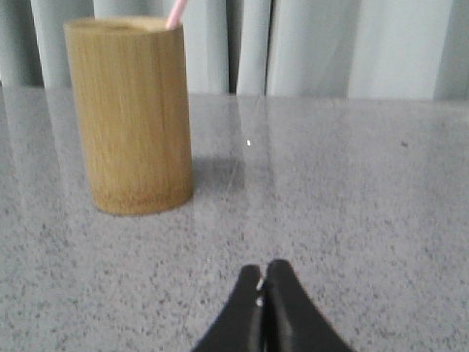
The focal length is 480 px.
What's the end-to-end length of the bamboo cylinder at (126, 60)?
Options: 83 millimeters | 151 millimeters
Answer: 151 millimeters
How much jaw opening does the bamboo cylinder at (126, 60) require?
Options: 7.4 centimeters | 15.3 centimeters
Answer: 7.4 centimeters
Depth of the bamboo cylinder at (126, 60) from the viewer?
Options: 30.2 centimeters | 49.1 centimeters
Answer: 30.2 centimeters
